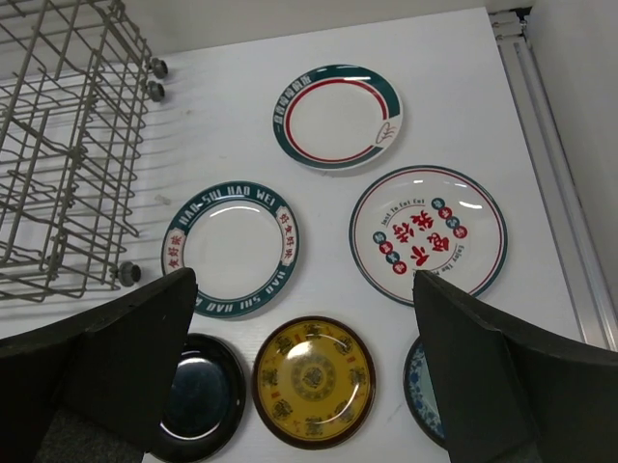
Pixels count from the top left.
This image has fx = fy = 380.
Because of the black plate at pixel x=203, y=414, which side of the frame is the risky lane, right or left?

Left

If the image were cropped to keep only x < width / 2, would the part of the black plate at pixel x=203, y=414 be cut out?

No

